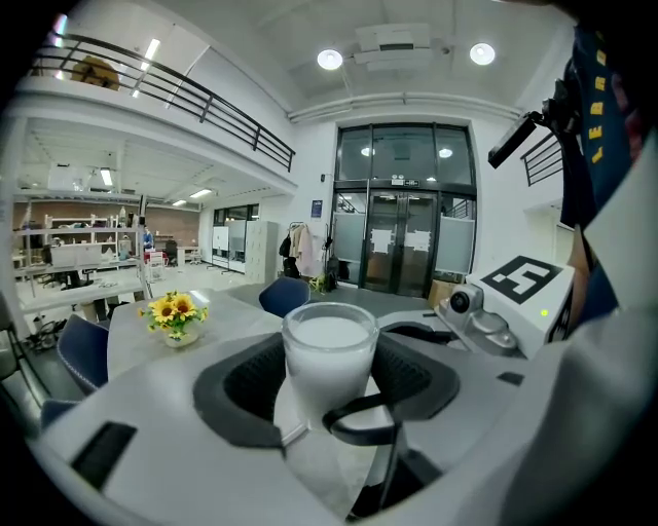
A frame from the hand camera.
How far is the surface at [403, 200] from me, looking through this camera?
Roughly 3.394 meters.

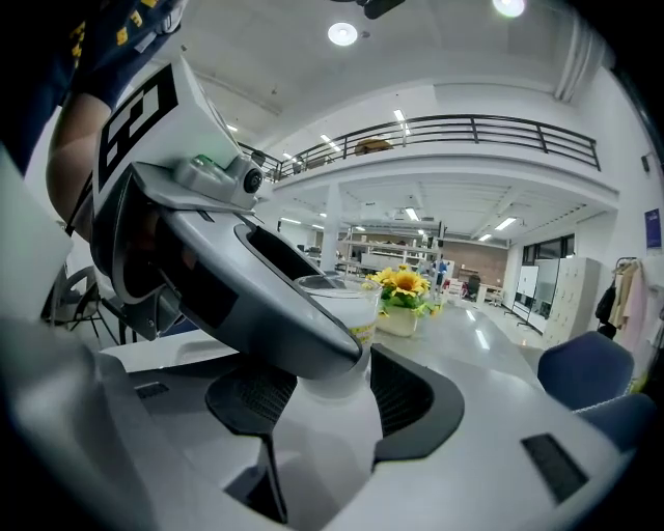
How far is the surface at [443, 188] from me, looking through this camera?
Roughly 2.664 meters.

